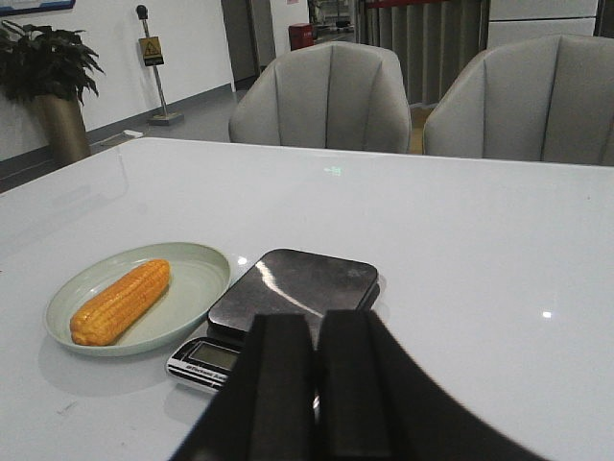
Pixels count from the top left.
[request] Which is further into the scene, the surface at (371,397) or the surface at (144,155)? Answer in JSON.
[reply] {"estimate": "surface at (144,155)"}
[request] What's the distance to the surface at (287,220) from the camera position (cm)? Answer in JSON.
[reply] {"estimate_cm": 71}
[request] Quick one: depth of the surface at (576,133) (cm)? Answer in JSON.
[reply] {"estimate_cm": 100}
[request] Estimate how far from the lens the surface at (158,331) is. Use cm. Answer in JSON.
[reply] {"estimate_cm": 48}
